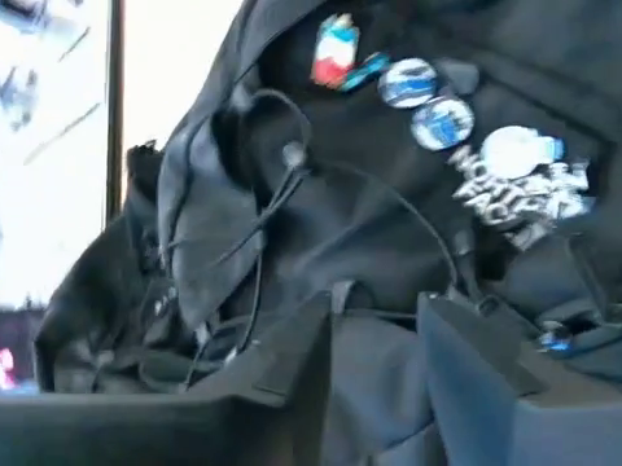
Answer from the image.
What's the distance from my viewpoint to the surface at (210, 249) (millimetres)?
~276 mm.
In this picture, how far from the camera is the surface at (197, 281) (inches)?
~11.0 in.
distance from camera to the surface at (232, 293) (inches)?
~10.6 in.
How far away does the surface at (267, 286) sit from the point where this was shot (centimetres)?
~25.4 cm.
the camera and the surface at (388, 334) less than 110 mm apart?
No.
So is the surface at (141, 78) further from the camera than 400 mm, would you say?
Yes.
